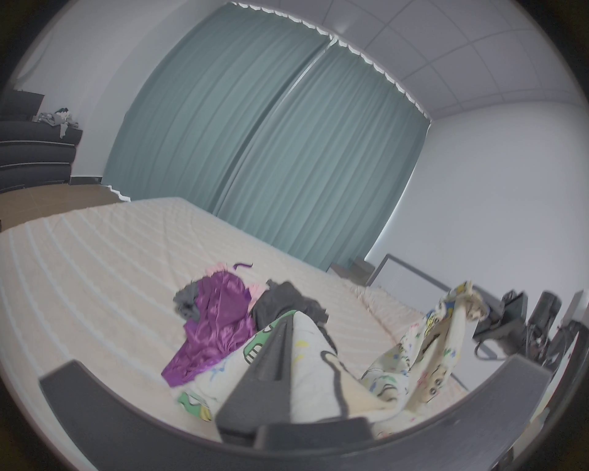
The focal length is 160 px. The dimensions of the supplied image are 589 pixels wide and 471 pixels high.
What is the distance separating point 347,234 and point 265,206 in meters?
0.948

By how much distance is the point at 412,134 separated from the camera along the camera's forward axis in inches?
60.26

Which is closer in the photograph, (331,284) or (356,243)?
(331,284)

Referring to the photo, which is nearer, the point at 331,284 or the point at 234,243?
the point at 234,243

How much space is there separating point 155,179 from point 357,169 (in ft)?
6.946

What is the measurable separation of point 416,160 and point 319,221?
1.592 meters

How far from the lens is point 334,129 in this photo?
139.8 centimetres

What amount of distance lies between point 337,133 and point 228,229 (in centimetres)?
139.0

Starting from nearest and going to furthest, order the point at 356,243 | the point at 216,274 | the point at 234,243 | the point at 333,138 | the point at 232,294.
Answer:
the point at 232,294, the point at 216,274, the point at 234,243, the point at 333,138, the point at 356,243

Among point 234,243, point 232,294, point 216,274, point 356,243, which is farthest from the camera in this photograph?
point 356,243

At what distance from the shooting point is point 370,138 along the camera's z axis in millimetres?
1473

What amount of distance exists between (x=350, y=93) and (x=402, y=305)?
83.99 inches

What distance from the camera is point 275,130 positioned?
1.318 metres

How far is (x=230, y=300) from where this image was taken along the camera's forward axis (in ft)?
1.163

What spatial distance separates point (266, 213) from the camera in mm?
1514

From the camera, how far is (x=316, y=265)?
1752 mm

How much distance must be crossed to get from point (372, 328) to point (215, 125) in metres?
2.007

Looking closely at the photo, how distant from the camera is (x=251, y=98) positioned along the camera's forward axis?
1.196 meters

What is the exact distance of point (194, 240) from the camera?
658 mm

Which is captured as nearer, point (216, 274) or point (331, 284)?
point (216, 274)

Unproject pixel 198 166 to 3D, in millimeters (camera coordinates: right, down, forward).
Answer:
(-902, -650, 1292)

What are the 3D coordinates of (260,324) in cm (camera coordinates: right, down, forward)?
(-7.5, 20.6, 33.4)

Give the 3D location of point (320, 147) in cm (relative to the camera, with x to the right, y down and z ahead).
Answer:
(27.0, -87.3, 142.7)
